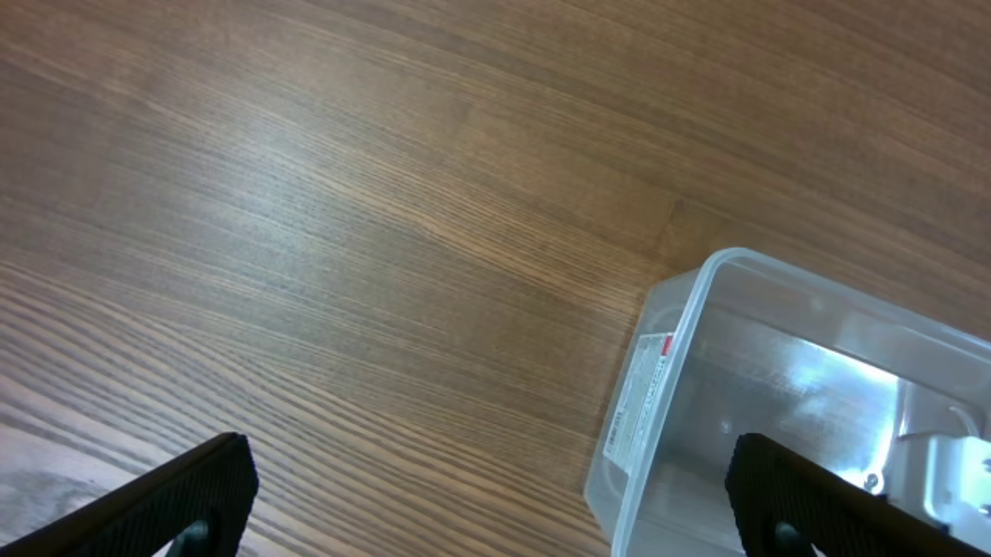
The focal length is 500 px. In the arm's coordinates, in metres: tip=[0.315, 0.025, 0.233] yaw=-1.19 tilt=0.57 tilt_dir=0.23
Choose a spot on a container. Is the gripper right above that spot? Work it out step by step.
Container: at (771, 355)
Where the gripper would land: (460, 368)
Offset right in the picture ≈ 0.226 m
Offset up in the picture ≈ 0.010 m
Picture right, in the arm's axes = (cos(yaw), sin(yaw)) = (cos(-1.19), sin(-1.19)) = (0.372, -0.928)
Picture up, in the arm's axes = (-sin(yaw), cos(yaw)) = (0.928, 0.372)
Move = offset right × picture right + offset up × picture up = 0.226 × (0.372, -0.928) + 0.010 × (0.928, 0.372) = (0.093, -0.206) m
New position = tip + move = (0.315, 0.025) + (0.093, -0.206) = (0.408, -0.181) m
Length of the move = √(0.093² + (-0.206)²) = 0.226 m
Lined up (within 0.02 m)? 0.226 ≥ 0.02, so no
